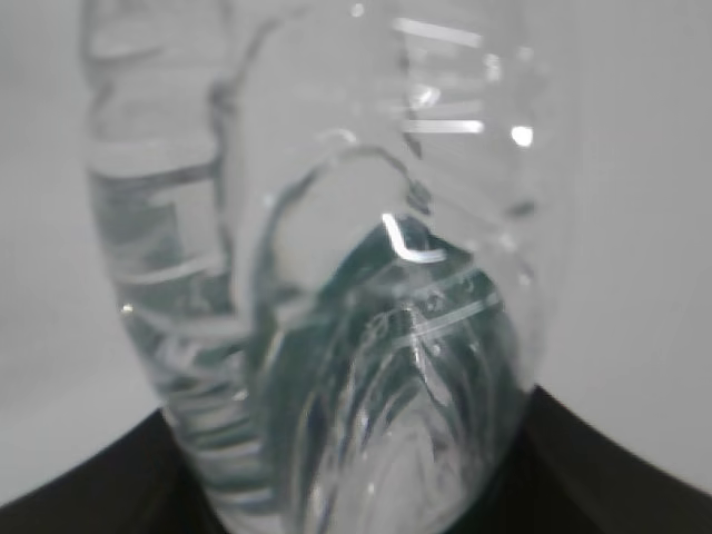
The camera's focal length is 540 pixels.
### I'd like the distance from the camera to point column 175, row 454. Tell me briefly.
It's about 76 millimeters away.

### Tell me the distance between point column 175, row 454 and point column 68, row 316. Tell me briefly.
The distance is about 237 millimeters.

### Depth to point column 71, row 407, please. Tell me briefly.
285 millimeters, roughly.

